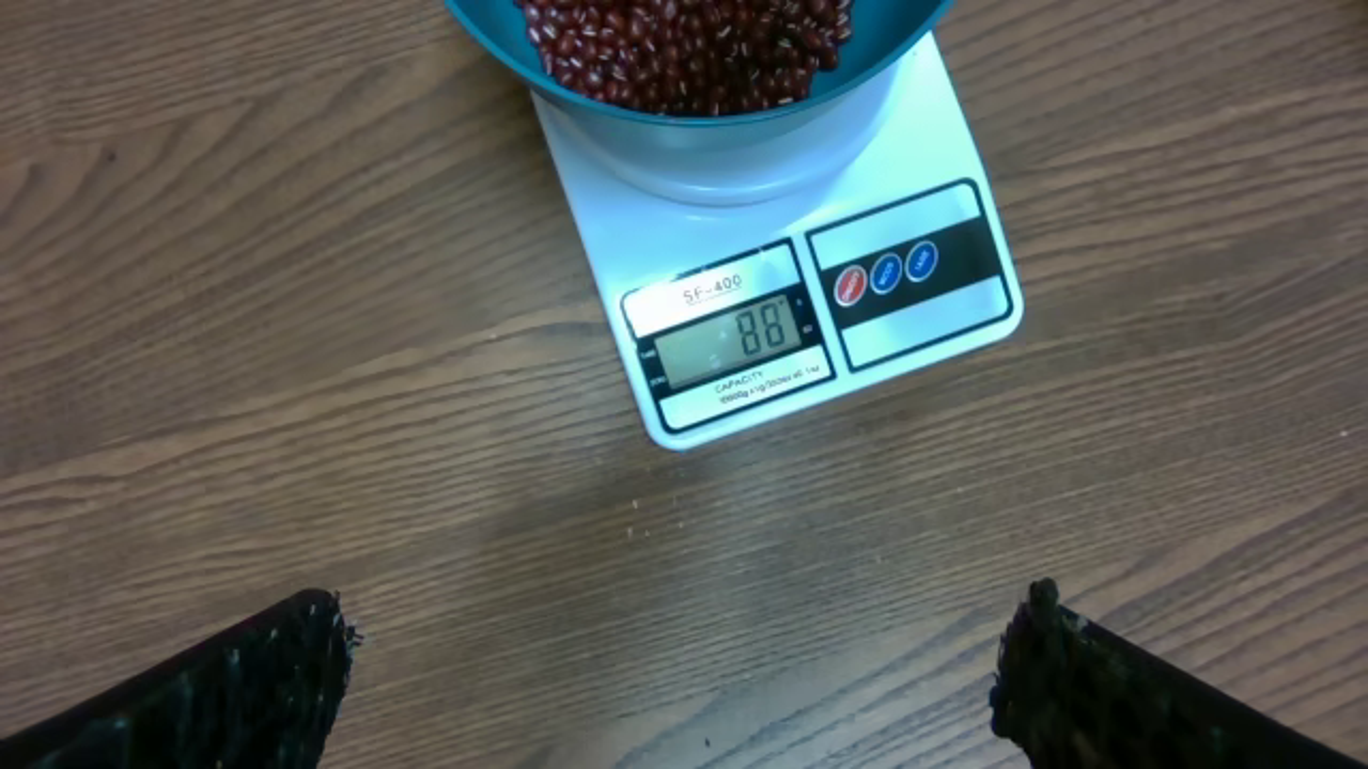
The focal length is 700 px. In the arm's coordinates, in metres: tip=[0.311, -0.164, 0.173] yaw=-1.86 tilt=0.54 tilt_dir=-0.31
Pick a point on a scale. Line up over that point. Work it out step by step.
Scale: at (824, 310)
Spot straight below the gripper: (676, 512)
Error right in the picture ≈ 0.054 m
Error up in the picture ≈ 0.077 m
Picture right, in the arm's axes = (cos(yaw), sin(yaw)) = (cos(-1.86), sin(-1.86)) = (-0.285, -0.958)
Picture up, in the arm's axes = (-sin(yaw), cos(yaw)) = (0.958, -0.285)
Move = error right × picture right + error up × picture up = 0.054 × (-0.285, -0.958) + 0.077 × (0.958, -0.285) = (0.058, -0.074) m
Target = tip + move = (0.311, -0.164) + (0.058, -0.074) = (0.369, -0.238) m
Distance to move = √(0.058² + (-0.074)²) = 0.094 m
Already lined up (within 0.02 m)? 0.094 ≥ 0.02, so no
